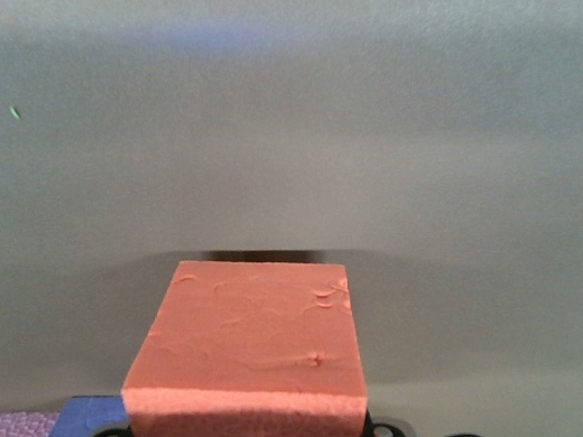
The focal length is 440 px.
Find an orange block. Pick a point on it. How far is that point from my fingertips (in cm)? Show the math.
Where the fingertips would meet: pixel (258, 390), depth ≈ 16.4 cm
Orange block: pixel (246, 392), depth ≈ 9.9 cm
Forward = object depth − fingertip depth = 9.9 − 16.4 = -6.5 cm
Right of the fingertips ≈ 0.1 cm
Down from the fingertips ≈ -2.3 cm
Total distance = √(forward² + right² + down²) = √((-6.5)² + 0.1² + (-2.3)²) = 6.9 cm
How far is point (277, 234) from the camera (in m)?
0.168
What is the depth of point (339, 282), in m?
0.138
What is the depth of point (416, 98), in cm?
14.7
